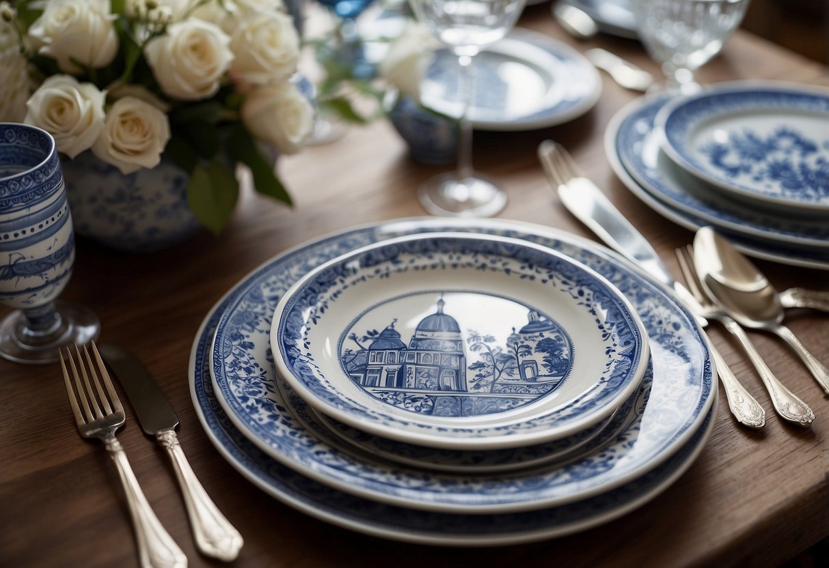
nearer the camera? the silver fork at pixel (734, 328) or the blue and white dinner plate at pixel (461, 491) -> the blue and white dinner plate
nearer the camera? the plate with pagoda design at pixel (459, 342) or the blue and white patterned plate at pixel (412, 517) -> the blue and white patterned plate
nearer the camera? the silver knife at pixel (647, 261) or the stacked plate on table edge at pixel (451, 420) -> the stacked plate on table edge
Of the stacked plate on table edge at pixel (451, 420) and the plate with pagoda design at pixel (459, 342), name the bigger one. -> the stacked plate on table edge
